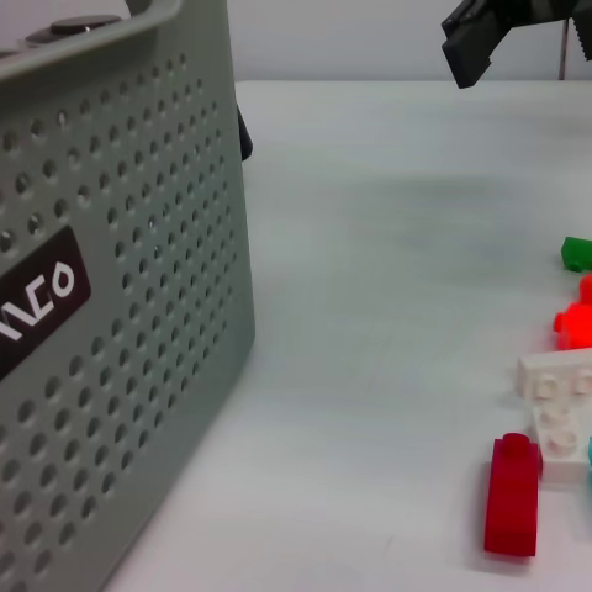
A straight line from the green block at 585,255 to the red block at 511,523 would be two hundred five millimetres long.
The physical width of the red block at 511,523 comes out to fifteen millimetres.
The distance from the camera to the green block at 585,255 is three hundred ninety-six millimetres.
